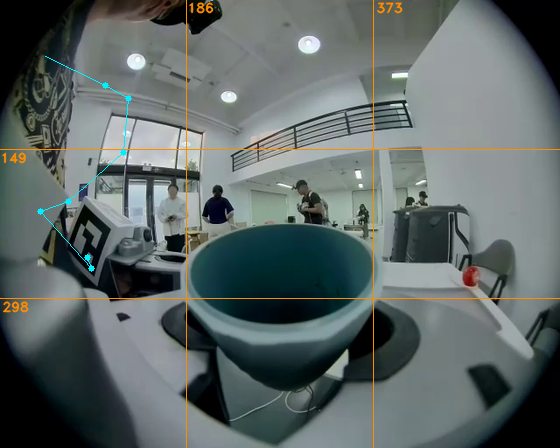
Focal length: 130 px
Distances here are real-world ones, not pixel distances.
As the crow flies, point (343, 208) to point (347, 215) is 0.44m.
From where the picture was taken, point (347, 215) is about 6.60m away.
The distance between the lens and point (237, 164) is 5.19m.
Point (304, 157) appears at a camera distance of 3.40m.
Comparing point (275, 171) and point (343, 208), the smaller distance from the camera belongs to point (275, 171).
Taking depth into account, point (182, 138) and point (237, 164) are 2.44m apart.
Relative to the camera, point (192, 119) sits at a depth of 3.69m.
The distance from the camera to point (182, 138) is 3.81m.
